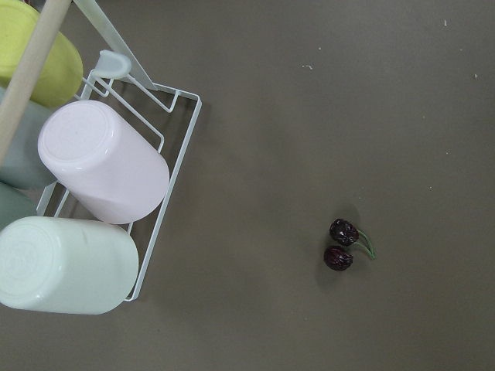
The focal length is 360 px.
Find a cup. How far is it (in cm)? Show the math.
Pixel: (64, 266)
Opposite edges: (63, 312), (72, 219)
Size in the image = sqrt((72 - 63)**2 + (312 - 219)**2) = 93 px
Actual size ~ 6.0 cm
Distance = focal length * actual size / size in the image = 360 * 6.0 / 93 = 23.2 cm
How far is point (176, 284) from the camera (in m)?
0.367
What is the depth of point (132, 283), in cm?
28.5
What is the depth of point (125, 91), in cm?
41.2
